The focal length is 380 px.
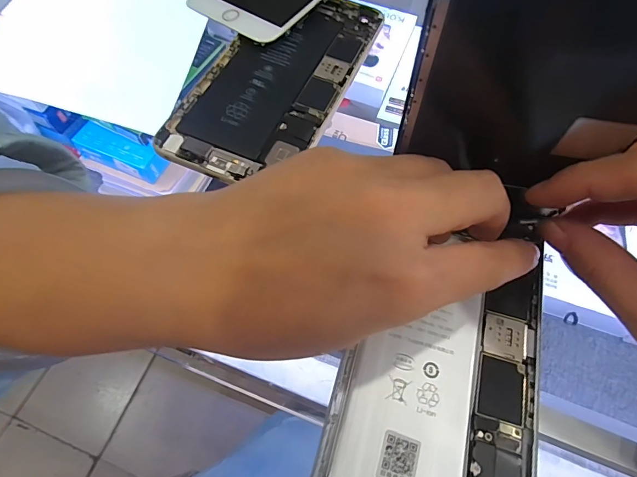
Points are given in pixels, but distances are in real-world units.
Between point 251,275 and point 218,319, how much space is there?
0.057 feet

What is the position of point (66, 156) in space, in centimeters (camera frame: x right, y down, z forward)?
(-10.5, -3.4, 16.2)

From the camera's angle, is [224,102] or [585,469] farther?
[585,469]

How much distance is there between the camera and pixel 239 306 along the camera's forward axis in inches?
4.57

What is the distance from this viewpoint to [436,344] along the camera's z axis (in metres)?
0.157

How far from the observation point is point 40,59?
1.602 feet

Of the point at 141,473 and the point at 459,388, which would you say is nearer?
the point at 459,388

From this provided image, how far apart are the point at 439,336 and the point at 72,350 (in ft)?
0.438

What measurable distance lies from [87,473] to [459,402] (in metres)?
1.082

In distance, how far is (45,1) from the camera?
0.470 metres

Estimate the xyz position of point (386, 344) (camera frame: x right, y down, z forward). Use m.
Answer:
(0.029, 0.044, 0.157)

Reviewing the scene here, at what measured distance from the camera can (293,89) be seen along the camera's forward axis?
0.716 ft

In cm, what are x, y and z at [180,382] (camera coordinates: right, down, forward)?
(-36.7, 38.4, 103.8)

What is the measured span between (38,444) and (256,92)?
3.459 ft

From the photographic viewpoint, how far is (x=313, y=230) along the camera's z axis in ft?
0.367

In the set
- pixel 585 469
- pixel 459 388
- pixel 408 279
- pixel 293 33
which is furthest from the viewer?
pixel 585 469

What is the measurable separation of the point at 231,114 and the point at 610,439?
23.2 cm

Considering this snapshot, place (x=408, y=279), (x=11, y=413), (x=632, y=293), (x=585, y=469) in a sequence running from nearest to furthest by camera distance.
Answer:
(x=408, y=279) → (x=632, y=293) → (x=585, y=469) → (x=11, y=413)

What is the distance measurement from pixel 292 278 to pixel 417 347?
73 mm

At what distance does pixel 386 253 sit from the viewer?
10.6 cm

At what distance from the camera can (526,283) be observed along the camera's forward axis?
16.9 centimetres

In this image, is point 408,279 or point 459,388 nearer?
point 408,279

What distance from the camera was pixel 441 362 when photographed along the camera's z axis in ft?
0.505
